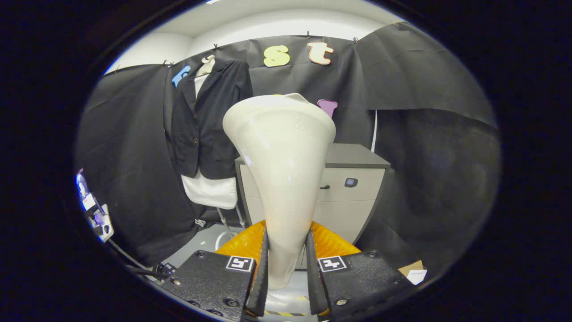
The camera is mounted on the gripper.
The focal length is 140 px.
The surface at 313,81 and the surface at 182,189 sit about 1623 mm from each other.
Taking the surface at 346,75 as the reference, the surface at 192,240 is farther away by 230 mm.
By my estimate, the surface at 182,189 is 1150 mm from the camera.
